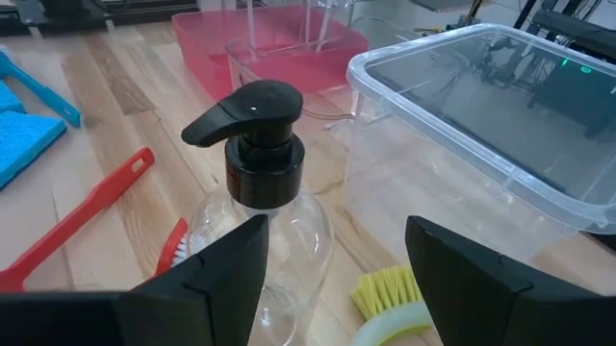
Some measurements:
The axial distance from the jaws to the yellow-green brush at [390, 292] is 9.1 cm.
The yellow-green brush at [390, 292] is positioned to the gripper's right.
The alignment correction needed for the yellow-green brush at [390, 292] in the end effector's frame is 4.9 cm right and 10.6 cm down.
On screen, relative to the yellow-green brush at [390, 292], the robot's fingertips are higher.
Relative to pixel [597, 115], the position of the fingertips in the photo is lower.
